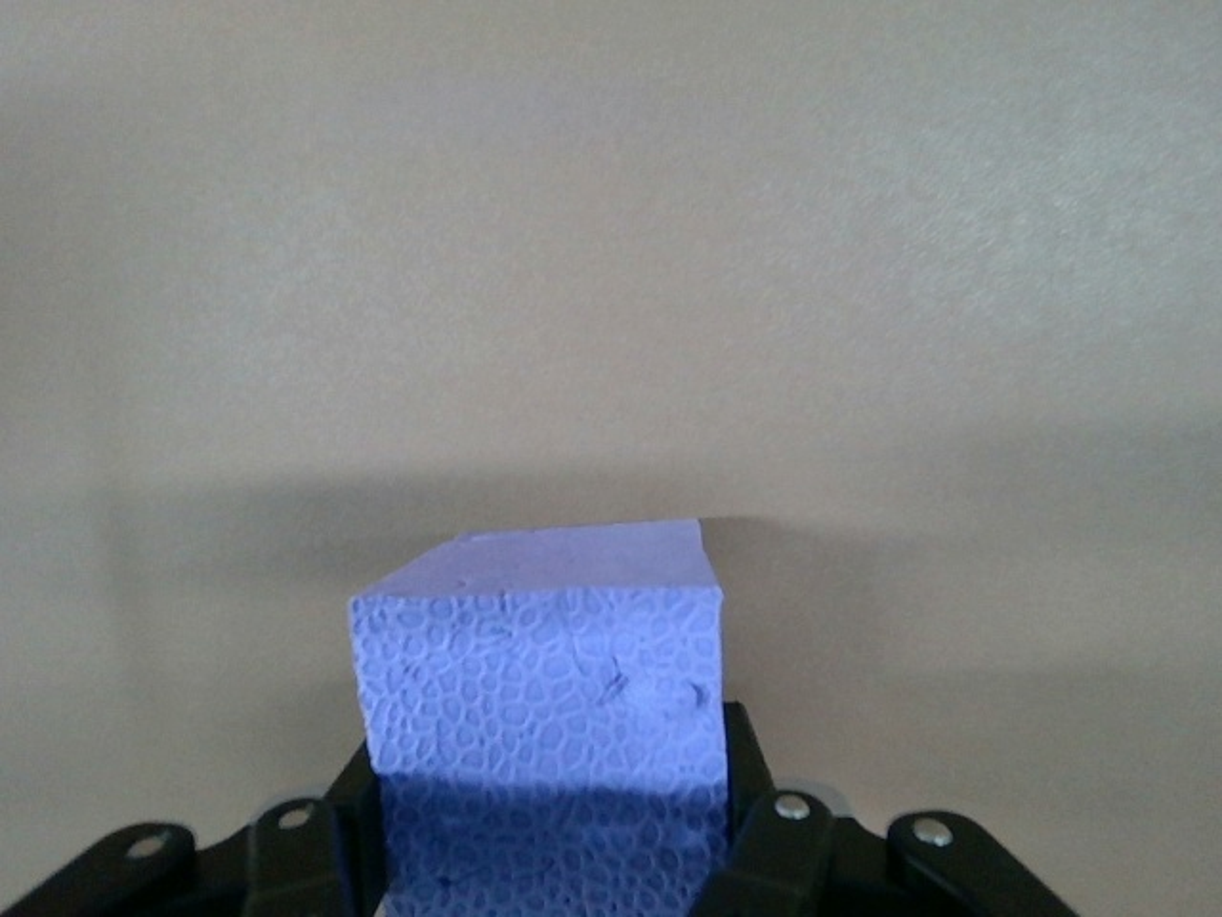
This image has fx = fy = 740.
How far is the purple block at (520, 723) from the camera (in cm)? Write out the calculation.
True size: about 5.7 cm
Opposite edges: (368, 728), (721, 717)
Size in pixels = sqrt((721 - 368)^2 + (728 - 717)^2) = 353 px
Depth = focal length * true size / size in pixels = 740 * 5.7 / 353 = 11.9 cm
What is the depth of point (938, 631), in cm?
19.0
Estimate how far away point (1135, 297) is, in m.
0.17
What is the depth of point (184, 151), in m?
0.20
